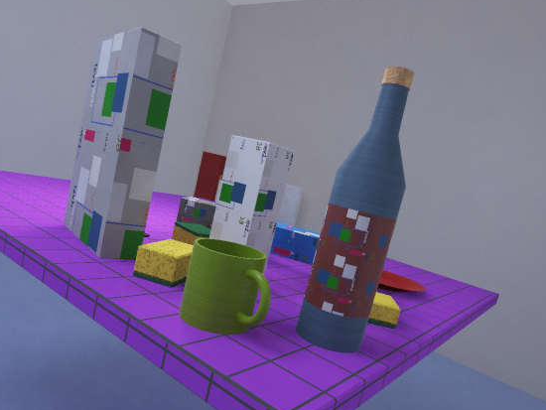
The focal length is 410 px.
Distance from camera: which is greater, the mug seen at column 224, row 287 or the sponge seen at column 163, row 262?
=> the sponge
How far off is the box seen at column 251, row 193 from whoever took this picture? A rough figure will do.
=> 57 cm
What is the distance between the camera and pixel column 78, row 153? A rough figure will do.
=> 68 cm
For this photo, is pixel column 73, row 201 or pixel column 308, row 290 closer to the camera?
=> pixel column 308, row 290
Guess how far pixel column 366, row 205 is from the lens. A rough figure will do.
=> 41 cm
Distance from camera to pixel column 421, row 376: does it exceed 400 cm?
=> nope
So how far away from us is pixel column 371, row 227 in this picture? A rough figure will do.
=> 41 cm
